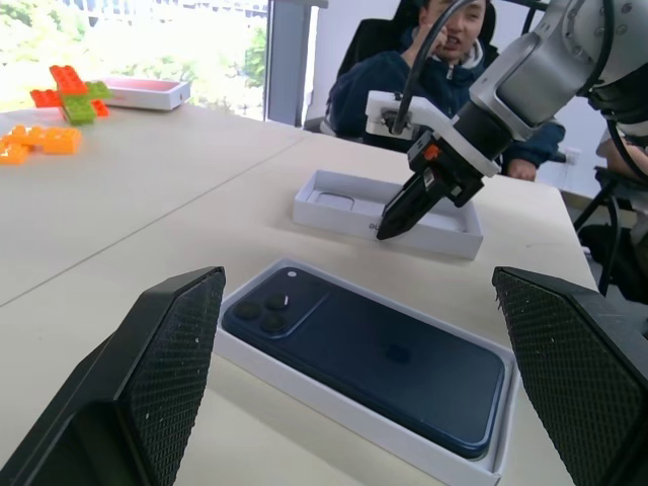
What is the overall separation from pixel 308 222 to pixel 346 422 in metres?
0.212

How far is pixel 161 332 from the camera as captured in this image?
0.067 meters

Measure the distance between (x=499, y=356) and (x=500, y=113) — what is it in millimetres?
169

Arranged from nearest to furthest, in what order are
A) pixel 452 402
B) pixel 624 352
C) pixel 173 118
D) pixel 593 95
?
1. pixel 624 352
2. pixel 452 402
3. pixel 593 95
4. pixel 173 118

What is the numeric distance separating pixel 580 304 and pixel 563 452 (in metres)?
0.028

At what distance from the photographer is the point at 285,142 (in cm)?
60.5

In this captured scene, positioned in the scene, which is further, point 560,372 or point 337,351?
point 337,351

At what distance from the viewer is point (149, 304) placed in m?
0.074

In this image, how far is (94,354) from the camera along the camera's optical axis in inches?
2.54

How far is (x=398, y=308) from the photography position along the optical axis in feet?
0.867

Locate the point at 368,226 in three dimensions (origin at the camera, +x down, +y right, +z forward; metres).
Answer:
(-0.019, 0.040, 0.368)

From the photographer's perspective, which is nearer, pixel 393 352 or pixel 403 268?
pixel 393 352

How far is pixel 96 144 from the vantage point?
0.489 metres

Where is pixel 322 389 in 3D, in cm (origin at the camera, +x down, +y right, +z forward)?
(7.2, -0.1, 20.3)

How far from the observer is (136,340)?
0.065 metres

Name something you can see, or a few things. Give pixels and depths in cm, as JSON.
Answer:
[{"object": "white box", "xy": [303, 391], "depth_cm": 20.8}]

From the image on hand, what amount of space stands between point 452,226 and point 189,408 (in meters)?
0.369

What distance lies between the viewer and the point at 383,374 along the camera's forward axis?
0.215 m
